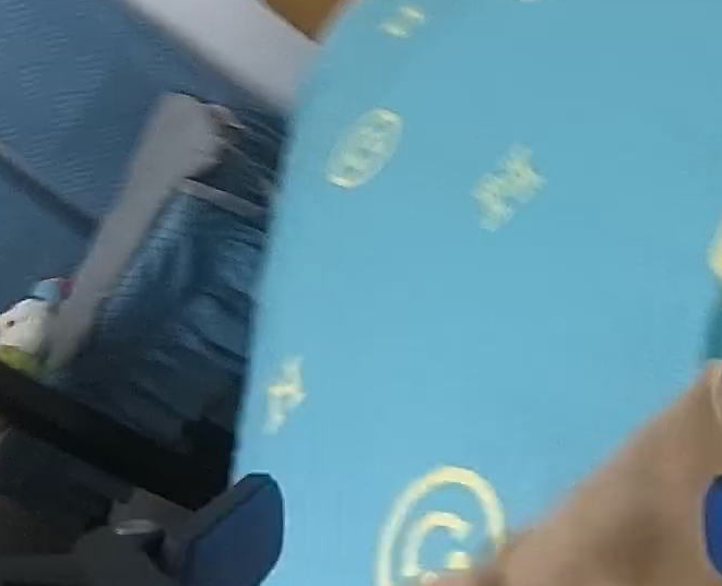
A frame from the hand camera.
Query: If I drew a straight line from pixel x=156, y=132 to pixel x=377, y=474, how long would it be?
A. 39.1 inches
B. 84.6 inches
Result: A. 39.1 inches
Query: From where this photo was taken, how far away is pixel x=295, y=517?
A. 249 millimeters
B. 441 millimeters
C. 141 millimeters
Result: B. 441 millimeters
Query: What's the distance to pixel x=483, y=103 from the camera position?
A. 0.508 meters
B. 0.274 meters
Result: A. 0.508 meters
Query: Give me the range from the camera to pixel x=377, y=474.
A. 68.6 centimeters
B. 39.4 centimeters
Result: B. 39.4 centimeters
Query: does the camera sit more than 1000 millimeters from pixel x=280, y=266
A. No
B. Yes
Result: A. No
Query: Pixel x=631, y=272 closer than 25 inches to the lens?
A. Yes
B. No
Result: A. Yes
